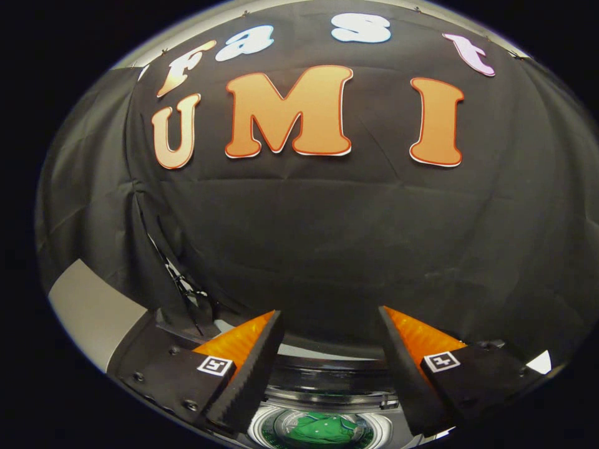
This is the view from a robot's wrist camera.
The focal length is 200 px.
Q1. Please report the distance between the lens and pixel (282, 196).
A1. 23.2 inches

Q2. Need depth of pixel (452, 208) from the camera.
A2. 18.0 inches

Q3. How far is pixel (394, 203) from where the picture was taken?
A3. 20.0 inches

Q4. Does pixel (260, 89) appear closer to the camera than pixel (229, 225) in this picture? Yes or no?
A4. yes

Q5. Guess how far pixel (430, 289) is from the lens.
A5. 22.7 inches

